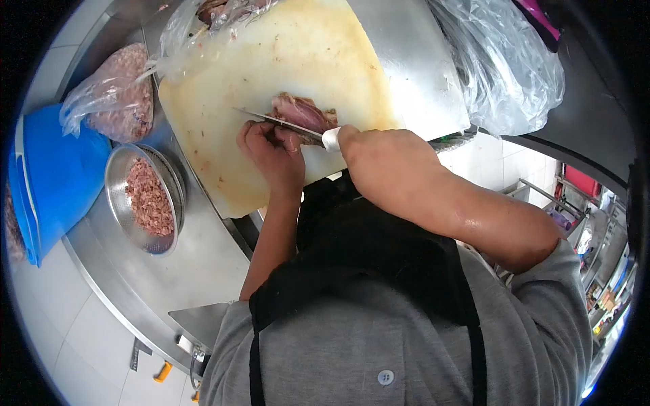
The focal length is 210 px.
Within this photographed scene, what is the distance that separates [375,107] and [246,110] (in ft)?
0.71

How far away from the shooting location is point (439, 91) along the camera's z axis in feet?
1.06

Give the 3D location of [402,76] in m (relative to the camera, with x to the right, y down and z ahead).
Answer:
(0.143, -0.250, 0.307)

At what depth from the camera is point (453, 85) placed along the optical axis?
12.33 inches

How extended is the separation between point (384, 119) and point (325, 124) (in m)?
0.10

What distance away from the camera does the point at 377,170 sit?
18.1 centimetres

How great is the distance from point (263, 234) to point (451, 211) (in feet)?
0.91

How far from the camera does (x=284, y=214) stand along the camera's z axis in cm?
32.1

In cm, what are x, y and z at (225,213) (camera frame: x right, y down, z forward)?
(-20.6, 0.4, 39.5)

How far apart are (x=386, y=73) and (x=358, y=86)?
70 millimetres

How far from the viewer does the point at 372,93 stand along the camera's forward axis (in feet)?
0.99

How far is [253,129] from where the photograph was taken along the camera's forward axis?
0.865 feet

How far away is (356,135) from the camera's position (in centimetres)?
19.3

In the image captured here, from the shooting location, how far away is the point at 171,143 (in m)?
0.34

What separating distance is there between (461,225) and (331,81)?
0.28m

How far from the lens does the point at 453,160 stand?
48.16 inches

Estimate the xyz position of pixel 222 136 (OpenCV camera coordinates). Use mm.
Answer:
(-180, -131, 315)
